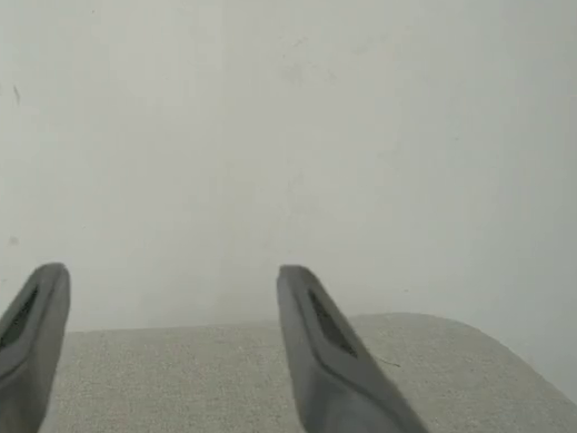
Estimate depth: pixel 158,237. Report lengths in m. 0.567 metres from the camera.
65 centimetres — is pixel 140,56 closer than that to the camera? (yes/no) yes
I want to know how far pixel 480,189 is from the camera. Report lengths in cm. Close to 63.8 centimetres.
